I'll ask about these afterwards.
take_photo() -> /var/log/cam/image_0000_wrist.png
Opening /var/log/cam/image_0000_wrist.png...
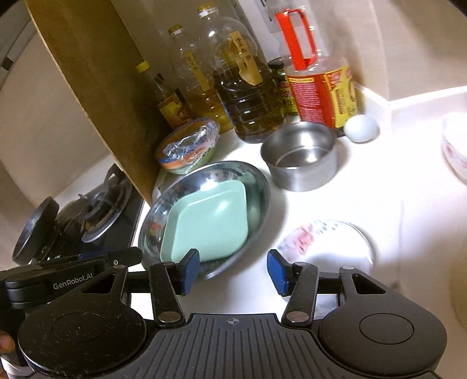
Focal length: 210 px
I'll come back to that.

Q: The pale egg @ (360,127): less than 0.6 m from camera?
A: yes
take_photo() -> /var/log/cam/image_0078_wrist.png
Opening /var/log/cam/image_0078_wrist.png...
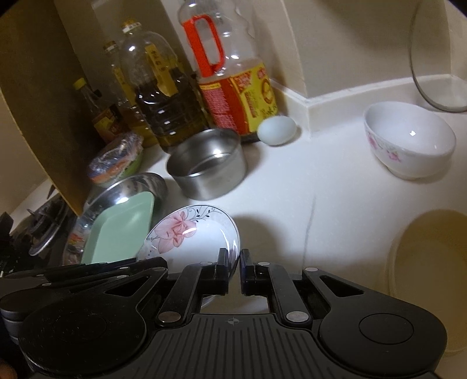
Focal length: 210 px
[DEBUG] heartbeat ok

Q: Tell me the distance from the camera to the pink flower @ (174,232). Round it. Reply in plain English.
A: That's 0.19 m.
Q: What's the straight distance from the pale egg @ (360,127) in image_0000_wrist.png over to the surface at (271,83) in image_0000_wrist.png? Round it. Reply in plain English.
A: It comes to 0.18 m.
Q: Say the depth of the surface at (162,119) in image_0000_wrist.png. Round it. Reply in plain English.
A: It's roughly 0.54 m from the lens.
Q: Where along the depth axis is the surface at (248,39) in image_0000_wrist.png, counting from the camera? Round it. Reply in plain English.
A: Roughly 0.30 m from the viewpoint.
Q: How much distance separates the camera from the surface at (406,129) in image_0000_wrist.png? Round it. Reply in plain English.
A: About 0.27 m.
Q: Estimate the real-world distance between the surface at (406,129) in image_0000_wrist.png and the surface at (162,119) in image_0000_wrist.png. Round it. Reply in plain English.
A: I get 0.57 m.
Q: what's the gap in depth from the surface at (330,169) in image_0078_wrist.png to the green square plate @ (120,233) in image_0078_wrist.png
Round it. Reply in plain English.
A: Looks like 0.05 m.
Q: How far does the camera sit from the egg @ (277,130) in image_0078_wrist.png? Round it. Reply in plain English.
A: Looks like 0.31 m.
